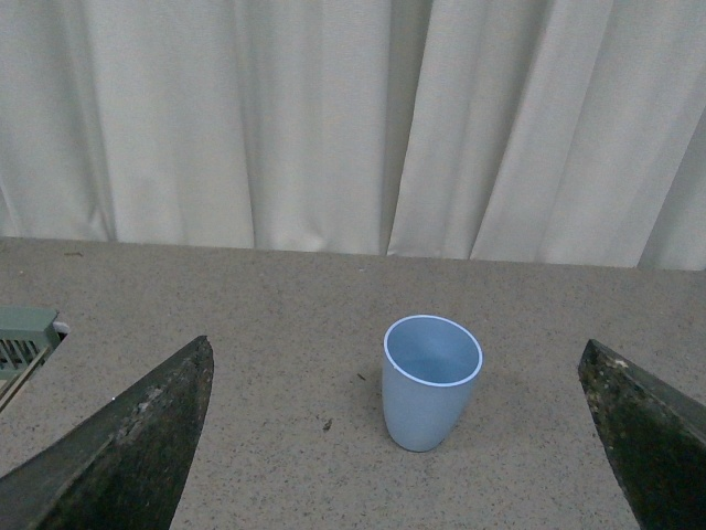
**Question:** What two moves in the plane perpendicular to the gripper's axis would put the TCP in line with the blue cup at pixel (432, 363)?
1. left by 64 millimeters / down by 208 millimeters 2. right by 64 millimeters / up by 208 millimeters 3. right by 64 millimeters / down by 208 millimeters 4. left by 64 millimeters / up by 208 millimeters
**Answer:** 3.

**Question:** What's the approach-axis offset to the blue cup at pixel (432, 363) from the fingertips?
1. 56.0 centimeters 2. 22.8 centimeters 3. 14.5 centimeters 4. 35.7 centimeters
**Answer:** 2.

